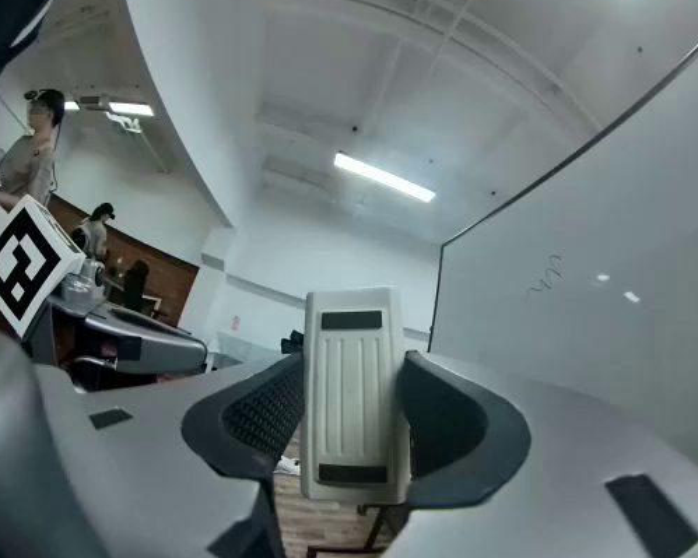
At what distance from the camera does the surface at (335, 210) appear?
3.501 m

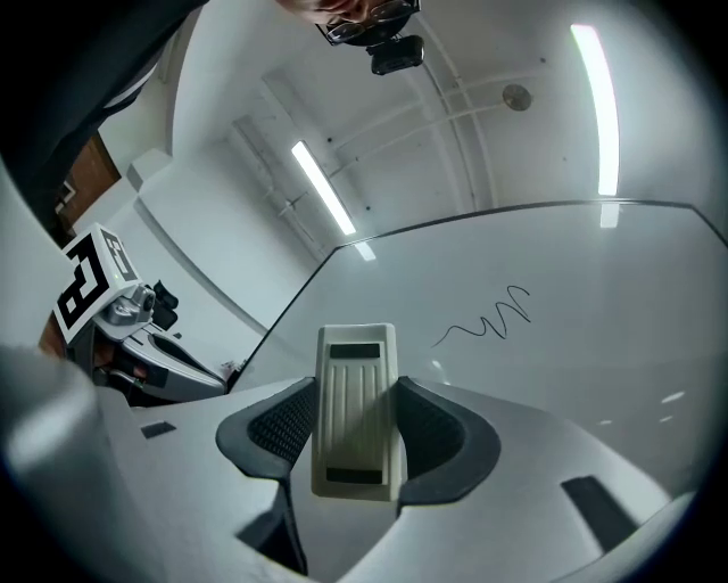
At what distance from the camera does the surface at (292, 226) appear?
2.919 m

